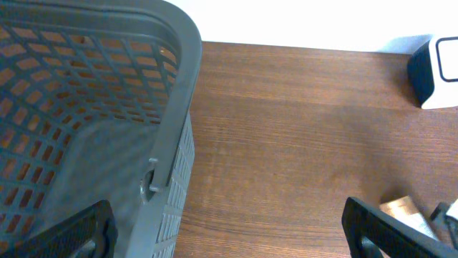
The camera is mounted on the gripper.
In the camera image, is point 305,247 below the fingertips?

Yes

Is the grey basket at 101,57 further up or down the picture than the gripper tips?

Up

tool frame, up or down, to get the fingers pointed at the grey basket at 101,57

Up

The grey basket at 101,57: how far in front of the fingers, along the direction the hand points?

24.6cm

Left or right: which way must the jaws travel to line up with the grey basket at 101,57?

Left

